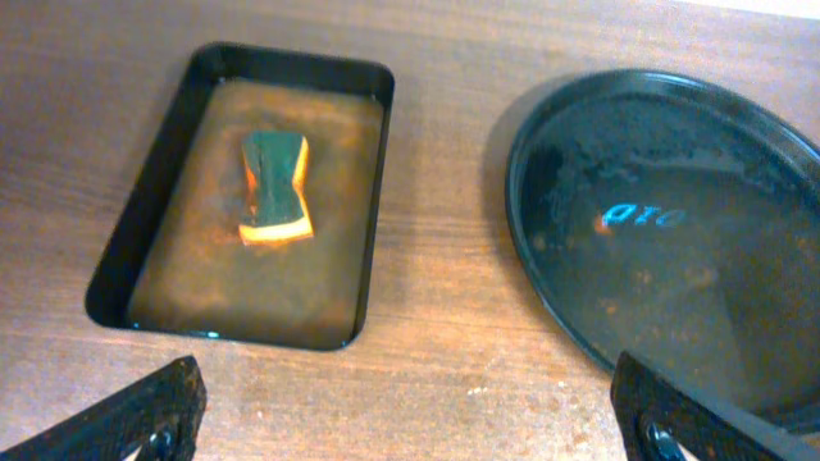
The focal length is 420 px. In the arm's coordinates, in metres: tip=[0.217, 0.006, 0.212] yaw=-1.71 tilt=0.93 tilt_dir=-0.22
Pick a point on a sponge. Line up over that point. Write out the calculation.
Sponge: at (274, 223)
Spot straight below the gripper: (376, 421)
Gap right in the picture ≈ -0.085 m
Gap up in the picture ≈ 0.136 m
Picture right, in the arm's axes = (cos(yaw), sin(yaw)) = (cos(-1.71), sin(-1.71)) = (-0.139, -0.990)
Picture up, in the arm's axes = (-sin(yaw), cos(yaw)) = (0.990, -0.139)
Move = gap right · picture right + gap up · picture up = -0.085 · (-0.139, -0.990) + 0.136 · (0.990, -0.139) = (0.146, 0.065) m
New position = tip + move = (0.217, 0.006) + (0.146, 0.065) = (0.363, 0.071) m
Distance to move = √(0.146² + 0.065²) = 0.160 m
Already lined up (within 0.02 m)? 0.160 ≥ 0.02, so no
